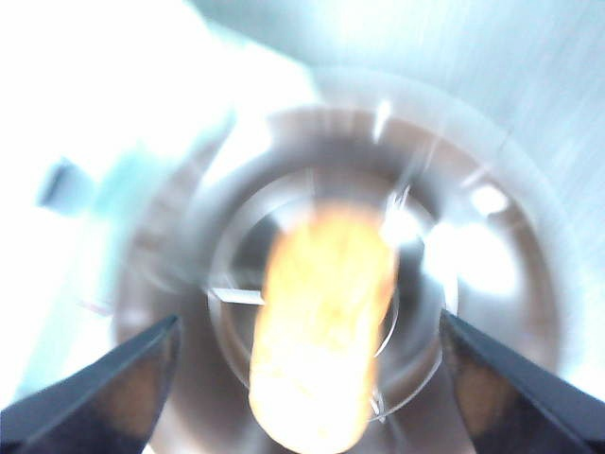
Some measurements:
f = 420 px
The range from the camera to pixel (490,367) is 9.2 cm.
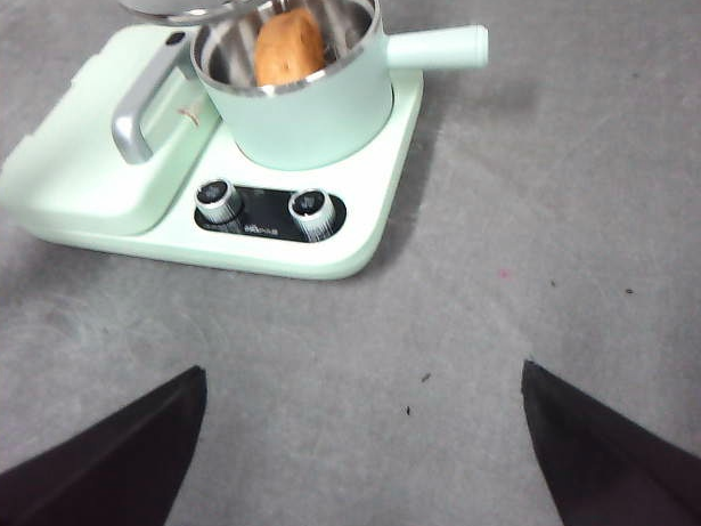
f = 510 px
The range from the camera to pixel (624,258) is 39.5 cm.
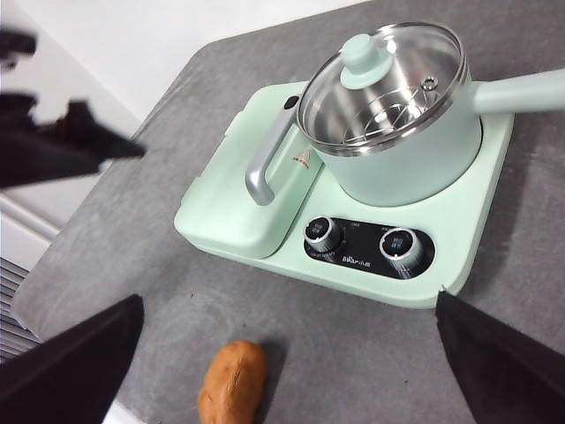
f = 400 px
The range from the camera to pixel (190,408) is 44.2 cm.
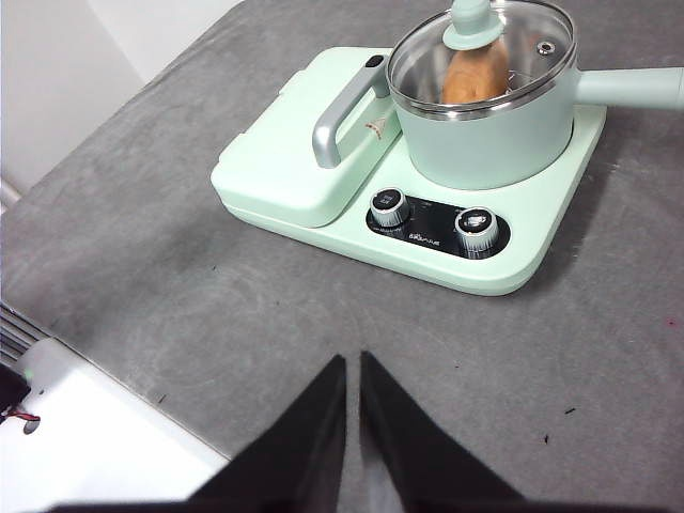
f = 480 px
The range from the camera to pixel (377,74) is 47.8 cm.
